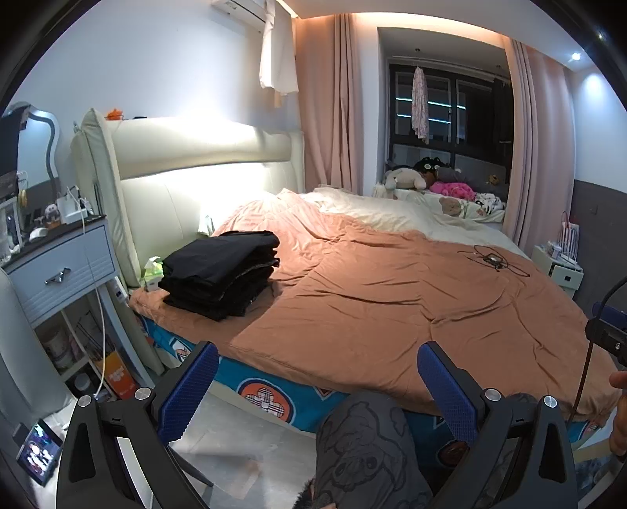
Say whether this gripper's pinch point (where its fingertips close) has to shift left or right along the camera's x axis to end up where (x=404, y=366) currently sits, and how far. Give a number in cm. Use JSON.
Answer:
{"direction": "right", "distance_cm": 17.4}

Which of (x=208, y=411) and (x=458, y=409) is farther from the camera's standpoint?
(x=208, y=411)

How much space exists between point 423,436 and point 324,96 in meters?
2.14

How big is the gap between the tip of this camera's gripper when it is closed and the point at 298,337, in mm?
396

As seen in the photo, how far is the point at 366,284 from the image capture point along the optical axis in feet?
2.45

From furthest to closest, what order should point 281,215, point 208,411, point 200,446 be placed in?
point 281,215 > point 208,411 > point 200,446

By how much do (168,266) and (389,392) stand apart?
0.55 meters

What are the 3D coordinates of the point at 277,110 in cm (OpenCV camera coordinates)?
(-29.9, -128.6, 160.6)

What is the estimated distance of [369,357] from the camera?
0.45 m

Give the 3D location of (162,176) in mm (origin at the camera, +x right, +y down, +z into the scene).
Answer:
(-599, -373, 758)

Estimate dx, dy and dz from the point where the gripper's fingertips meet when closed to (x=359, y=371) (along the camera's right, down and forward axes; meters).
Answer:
(0.084, 0.154, 0.290)

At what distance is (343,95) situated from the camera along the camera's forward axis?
1518 mm

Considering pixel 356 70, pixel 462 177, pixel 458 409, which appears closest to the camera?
pixel 458 409

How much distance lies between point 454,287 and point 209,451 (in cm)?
95.1

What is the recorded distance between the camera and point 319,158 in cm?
185.1

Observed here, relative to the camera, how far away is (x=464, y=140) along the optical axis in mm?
2035

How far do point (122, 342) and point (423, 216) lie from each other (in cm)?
159.6

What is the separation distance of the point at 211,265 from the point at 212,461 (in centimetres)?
58.5

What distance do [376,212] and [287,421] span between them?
3.801 feet

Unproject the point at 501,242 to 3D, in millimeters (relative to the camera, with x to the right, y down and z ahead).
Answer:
(1185, -184, 1187)

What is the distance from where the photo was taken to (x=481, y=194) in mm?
1625

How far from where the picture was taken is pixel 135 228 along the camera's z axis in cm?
66.6

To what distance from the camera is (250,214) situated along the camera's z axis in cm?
98.5

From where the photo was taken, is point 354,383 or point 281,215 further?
point 281,215

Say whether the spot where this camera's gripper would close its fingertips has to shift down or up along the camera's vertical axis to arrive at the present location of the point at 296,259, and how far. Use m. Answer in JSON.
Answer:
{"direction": "up", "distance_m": 0.081}

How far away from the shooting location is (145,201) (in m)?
0.69
